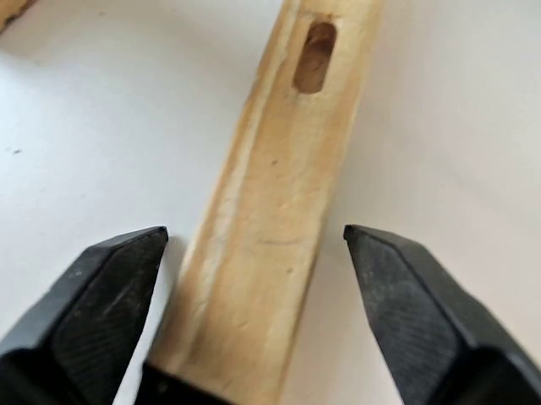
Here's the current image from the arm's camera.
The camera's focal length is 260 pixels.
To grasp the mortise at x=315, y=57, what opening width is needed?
1.1cm.
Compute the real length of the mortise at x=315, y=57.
2.9cm.
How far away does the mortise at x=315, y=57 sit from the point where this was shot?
9.7cm.
